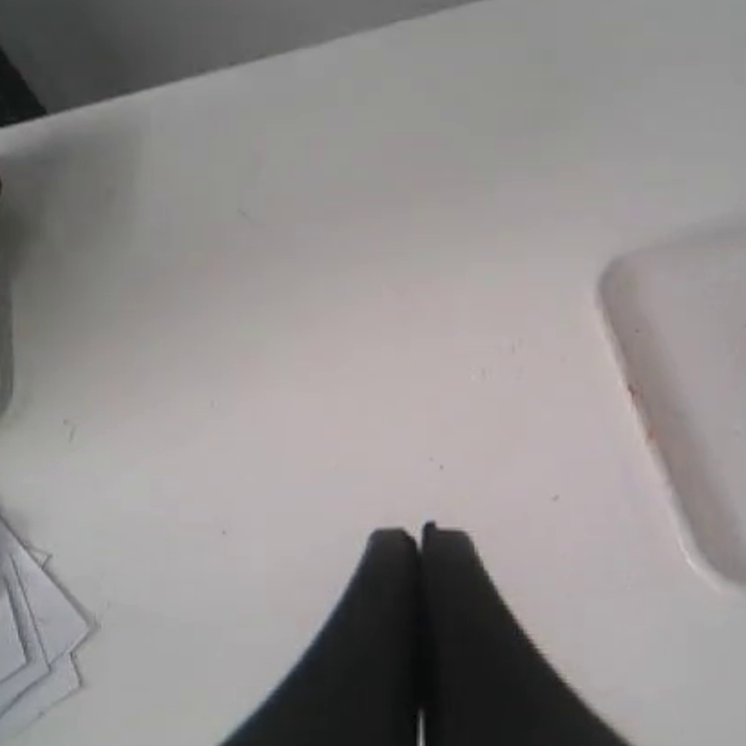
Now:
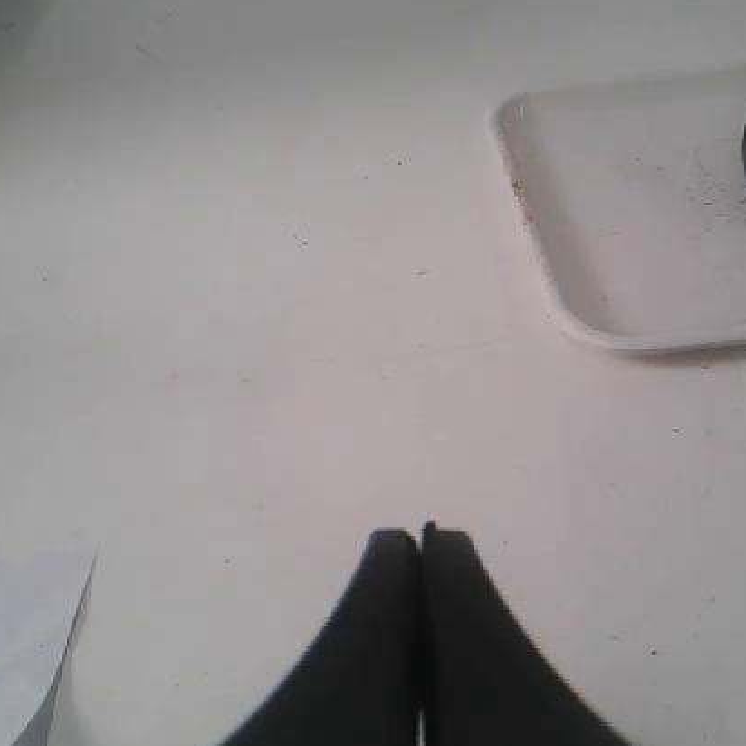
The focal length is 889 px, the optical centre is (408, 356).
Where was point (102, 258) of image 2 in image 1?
[264, 501]
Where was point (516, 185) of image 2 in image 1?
[632, 387]
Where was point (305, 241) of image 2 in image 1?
[440, 464]
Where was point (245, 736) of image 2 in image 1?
on the gripper
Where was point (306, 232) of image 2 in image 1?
[440, 452]
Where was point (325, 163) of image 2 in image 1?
[442, 358]
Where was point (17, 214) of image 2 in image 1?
[179, 452]
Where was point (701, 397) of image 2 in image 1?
out of view
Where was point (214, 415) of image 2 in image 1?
hidden
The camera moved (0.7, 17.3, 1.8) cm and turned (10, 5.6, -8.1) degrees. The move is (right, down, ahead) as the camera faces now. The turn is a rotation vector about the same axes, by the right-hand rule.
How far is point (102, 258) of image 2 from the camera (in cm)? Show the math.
In image 1: (264, 501)
Lens distortion: small
Corrected for the turn = (264, 501) rotated by (-10, -5.6, 8.1) degrees = (133, 641)
Shift in y = 641 - 258 = 383 px
Pixels from centre = 641 - 356 = 285 px
Depth = (focal length * move down - pixels from centre * move ahead) / shift = (889 * 17.3 - 285 * 1.8) / 383 = (15379.7 - 513) / 383 = 14866.7 / 383 = 38.8 cm
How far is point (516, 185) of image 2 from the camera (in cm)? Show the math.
In image 1: (632, 387)
Lens distortion: small
Corrected for the turn = (632, 387) rotated by (-10, -5.6, 8.1) degrees = (528, 568)
Shift in y = 568 - 185 = 383 px
Pixels from centre = 568 - 356 = 212 px
Depth = (focal length * move down - pixels from centre * move ahead) / shift = (889 * 17.3 - 212 * 1.8) / 383 = (15379.7 - 381.6) / 383 = 14998.1 / 383 = 39.2 cm
